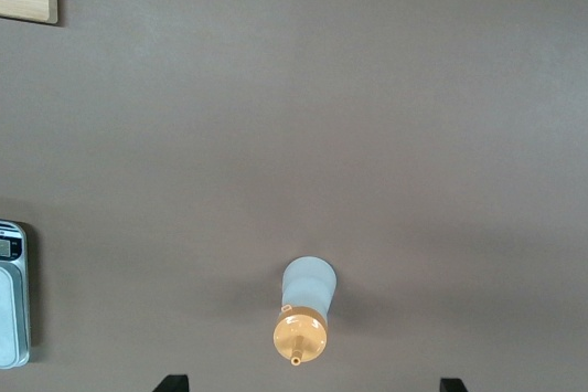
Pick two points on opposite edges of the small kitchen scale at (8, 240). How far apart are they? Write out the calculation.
Physical size ≈ 19.5 cm
Edge pixels: (9, 222), (9, 368)
Size in pixels = 368 - 222 = 146 px
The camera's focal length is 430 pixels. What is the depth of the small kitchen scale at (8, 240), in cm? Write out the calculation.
Depth = focal length × physical size / size in pixels = 430 × 19.5 / 146 = 57.4 cm
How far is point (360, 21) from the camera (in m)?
0.491
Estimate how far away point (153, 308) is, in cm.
58.0
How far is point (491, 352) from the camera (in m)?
0.610
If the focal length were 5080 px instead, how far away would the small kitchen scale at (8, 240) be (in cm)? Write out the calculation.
Depth = focal length × physical size / size in pixels = 5080 × 19.5 / 146 = 678.5 cm
